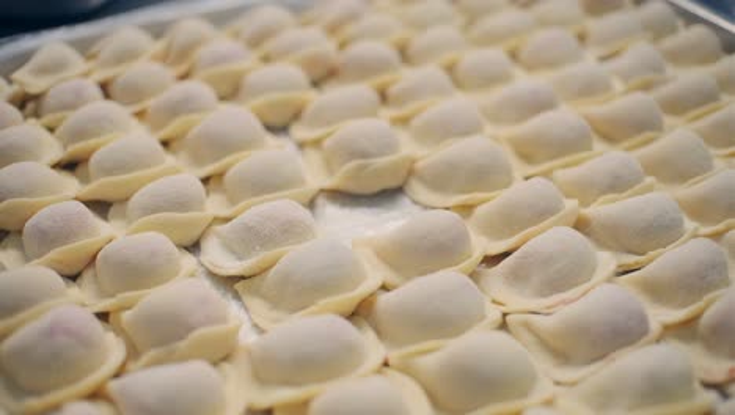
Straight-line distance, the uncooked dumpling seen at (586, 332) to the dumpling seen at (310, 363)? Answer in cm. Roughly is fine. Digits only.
11
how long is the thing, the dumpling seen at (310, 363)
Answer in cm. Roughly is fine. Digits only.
5
